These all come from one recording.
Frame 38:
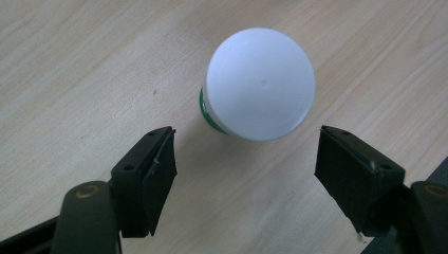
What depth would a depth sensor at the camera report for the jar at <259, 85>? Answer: The depth is 8.1cm.
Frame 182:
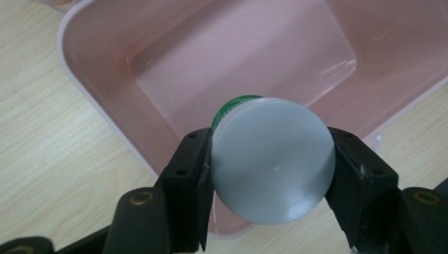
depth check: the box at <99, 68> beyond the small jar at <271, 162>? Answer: yep
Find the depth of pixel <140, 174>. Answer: I'd say 28.8cm.
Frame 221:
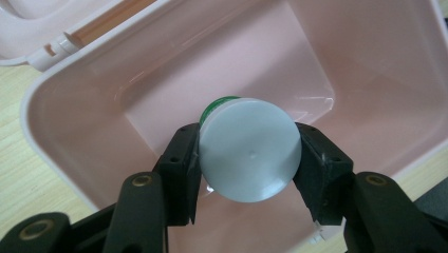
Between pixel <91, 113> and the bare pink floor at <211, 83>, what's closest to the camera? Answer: The closer one is pixel <91, 113>.
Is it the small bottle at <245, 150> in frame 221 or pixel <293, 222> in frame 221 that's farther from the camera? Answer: My answer is pixel <293, 222> in frame 221.
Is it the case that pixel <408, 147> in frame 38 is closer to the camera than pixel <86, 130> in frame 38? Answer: nope
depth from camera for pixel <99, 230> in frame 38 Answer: It's about 5.0cm away.
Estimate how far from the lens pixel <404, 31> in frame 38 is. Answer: I'd estimate 15.5cm.
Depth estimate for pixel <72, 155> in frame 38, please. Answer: I'd estimate 12.0cm.
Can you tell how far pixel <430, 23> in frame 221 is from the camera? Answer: 13.4cm or so.
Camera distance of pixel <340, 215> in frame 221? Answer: 7.6cm.
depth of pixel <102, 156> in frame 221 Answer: Roughly 15.0cm from the viewpoint.
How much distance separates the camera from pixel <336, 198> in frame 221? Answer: Pixel <336, 198> in frame 221 sits about 7.4cm away.
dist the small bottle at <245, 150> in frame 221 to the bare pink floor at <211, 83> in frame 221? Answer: I get 16.1cm.
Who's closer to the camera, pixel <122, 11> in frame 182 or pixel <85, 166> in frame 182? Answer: Pixel <122, 11> in frame 182, it seems.
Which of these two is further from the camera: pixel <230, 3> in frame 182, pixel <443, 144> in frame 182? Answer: Pixel <443, 144> in frame 182, by depth.
